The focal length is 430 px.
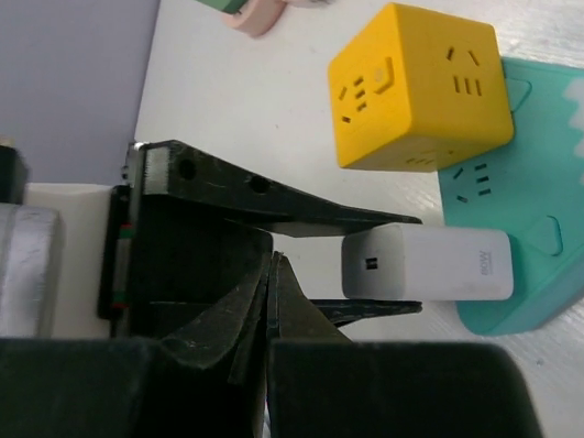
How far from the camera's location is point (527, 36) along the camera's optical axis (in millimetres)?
226

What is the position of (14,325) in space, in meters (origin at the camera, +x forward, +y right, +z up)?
(0.103, -0.067, -0.026)

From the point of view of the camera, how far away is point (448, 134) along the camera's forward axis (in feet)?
0.59

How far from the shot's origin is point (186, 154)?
0.519 feet

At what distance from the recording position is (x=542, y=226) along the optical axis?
0.18 metres

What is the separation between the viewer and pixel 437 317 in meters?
0.27

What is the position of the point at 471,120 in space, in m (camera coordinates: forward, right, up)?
(0.182, 0.076, 0.042)

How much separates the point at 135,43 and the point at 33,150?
24.1 cm

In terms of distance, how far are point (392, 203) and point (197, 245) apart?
6.35 inches

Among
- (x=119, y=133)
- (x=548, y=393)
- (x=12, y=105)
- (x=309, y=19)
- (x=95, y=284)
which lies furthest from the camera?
(x=119, y=133)

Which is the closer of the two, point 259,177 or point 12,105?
point 259,177

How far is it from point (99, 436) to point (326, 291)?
326 millimetres

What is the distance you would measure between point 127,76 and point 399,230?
675 mm

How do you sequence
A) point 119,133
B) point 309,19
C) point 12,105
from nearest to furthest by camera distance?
1. point 309,19
2. point 12,105
3. point 119,133

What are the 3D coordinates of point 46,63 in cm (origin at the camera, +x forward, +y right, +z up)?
(64.4, -37.4, 23.7)

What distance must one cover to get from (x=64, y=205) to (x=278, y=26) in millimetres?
332

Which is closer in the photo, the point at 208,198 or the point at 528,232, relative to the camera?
the point at 208,198

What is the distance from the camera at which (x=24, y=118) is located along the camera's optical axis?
2.176 ft

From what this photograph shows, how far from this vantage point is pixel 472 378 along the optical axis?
0.03 meters

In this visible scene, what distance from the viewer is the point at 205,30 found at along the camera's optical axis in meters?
0.55

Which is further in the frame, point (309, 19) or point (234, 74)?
point (234, 74)

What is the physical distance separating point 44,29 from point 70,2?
55mm

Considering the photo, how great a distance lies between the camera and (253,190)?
0.18 m
